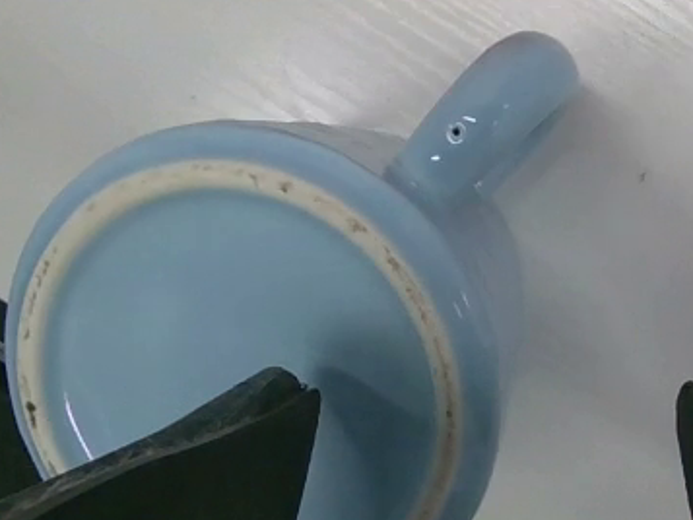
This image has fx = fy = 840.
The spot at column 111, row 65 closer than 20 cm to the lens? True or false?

false

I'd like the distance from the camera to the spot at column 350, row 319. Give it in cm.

about 14.7 cm

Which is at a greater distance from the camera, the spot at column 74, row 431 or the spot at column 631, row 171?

the spot at column 631, row 171

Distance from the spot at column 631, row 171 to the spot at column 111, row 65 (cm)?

about 14.8 cm

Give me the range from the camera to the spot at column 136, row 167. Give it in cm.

about 15.3 cm

